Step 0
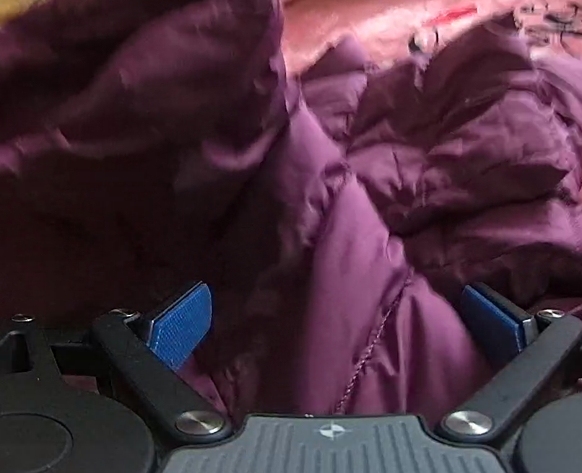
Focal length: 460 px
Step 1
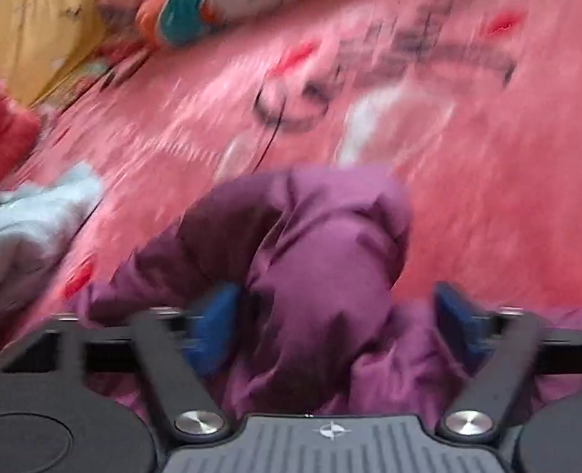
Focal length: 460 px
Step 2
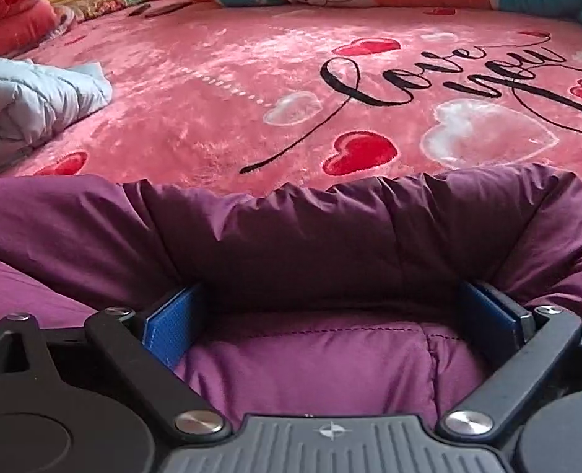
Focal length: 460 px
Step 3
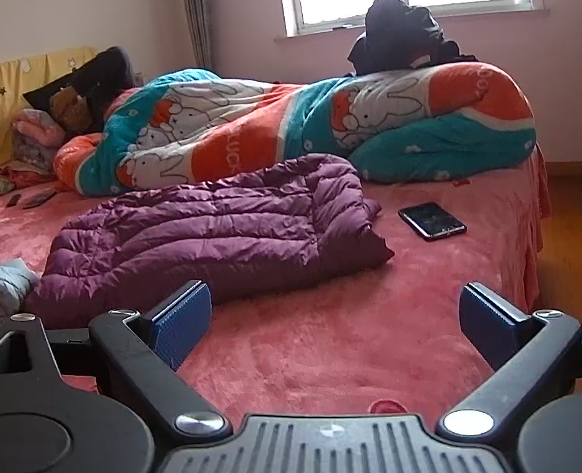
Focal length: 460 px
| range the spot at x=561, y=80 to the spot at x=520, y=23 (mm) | 346 |
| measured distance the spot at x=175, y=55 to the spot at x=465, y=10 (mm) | 1649 |
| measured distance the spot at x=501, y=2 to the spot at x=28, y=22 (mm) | 2263 |
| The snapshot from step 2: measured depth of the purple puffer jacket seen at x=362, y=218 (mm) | 142 |
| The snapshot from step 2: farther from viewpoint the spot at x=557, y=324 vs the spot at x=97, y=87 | spot at x=97, y=87 |
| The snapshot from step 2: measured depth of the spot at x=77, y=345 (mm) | 90 |
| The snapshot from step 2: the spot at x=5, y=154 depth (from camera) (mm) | 326 |
